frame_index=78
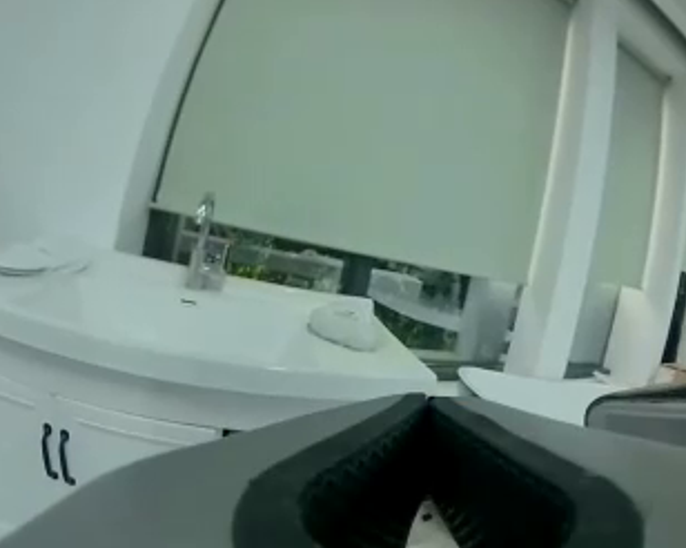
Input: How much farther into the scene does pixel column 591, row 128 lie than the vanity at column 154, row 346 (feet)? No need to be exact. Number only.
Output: 2
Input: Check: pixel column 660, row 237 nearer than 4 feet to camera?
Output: Nope.
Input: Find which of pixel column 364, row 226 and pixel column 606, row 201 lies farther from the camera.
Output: pixel column 606, row 201
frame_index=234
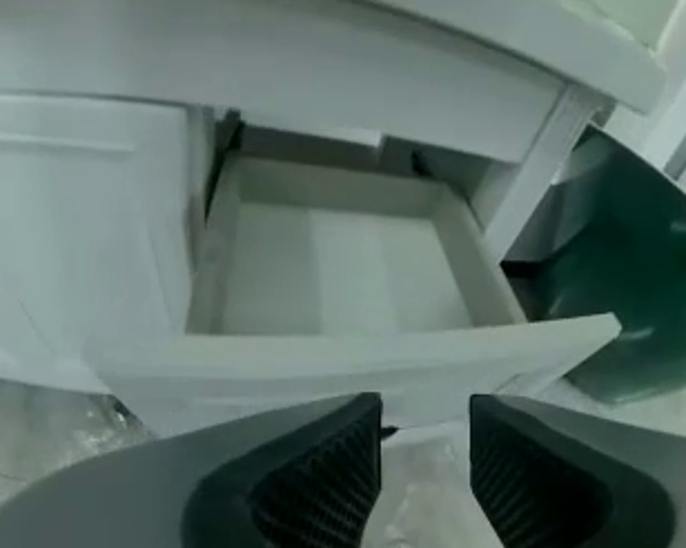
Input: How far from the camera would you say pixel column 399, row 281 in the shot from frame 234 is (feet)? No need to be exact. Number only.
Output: 1
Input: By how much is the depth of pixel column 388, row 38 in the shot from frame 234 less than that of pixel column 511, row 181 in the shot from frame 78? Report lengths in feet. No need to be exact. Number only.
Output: 4
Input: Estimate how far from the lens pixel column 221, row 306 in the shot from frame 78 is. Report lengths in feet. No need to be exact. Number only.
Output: 3
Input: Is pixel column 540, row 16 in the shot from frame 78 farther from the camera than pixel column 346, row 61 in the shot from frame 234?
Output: Yep.
